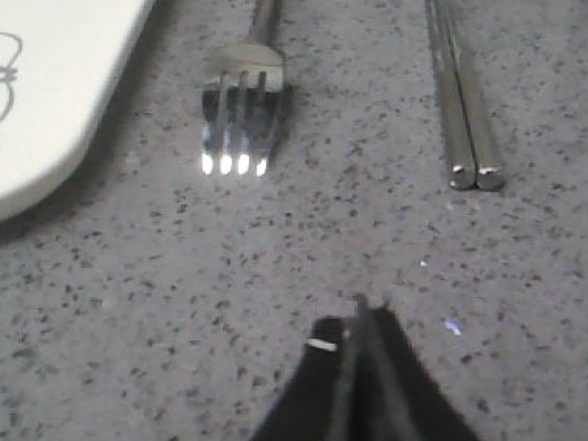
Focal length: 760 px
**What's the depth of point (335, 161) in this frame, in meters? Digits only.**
0.214

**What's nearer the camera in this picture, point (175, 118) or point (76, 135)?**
point (76, 135)

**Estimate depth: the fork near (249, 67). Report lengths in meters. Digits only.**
0.224

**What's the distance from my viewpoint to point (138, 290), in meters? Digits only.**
0.179

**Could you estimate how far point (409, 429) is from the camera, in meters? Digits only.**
0.082

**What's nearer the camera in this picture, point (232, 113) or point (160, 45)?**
point (232, 113)

